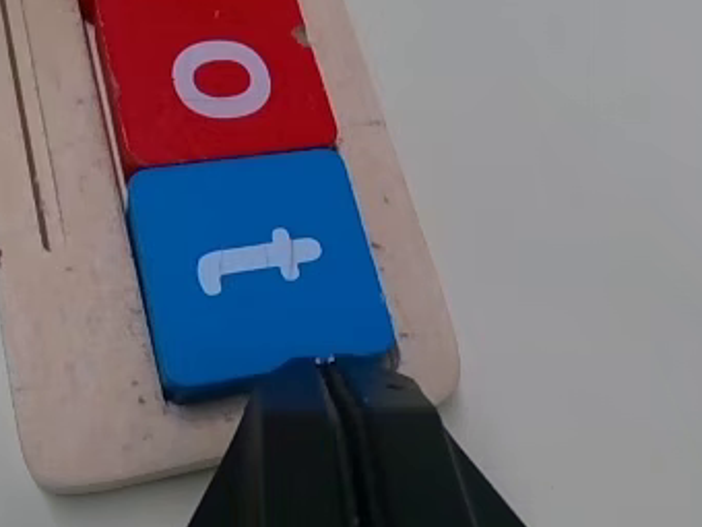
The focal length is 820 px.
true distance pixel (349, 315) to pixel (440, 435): 4 cm
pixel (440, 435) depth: 8 cm
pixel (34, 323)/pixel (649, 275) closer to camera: pixel (34, 323)
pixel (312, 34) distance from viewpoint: 14 cm
